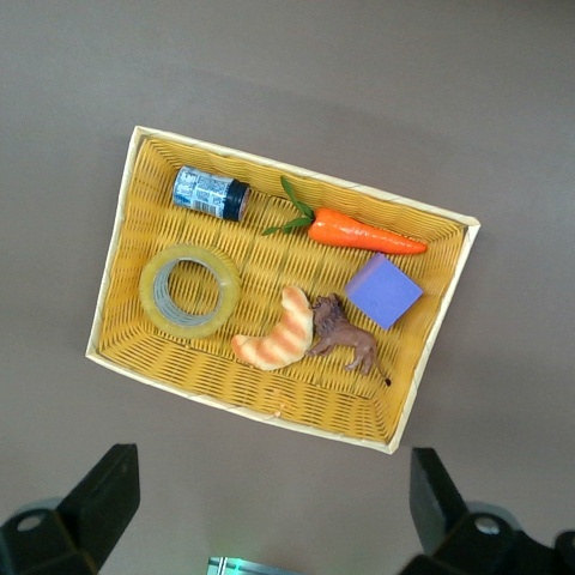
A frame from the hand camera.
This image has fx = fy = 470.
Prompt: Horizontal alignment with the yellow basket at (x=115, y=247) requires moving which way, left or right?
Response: left

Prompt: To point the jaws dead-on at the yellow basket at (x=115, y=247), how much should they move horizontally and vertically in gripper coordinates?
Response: 8.2 inches to the left, then 2.6 inches up

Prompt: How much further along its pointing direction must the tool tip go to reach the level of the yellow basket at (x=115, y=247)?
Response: 14.9 inches

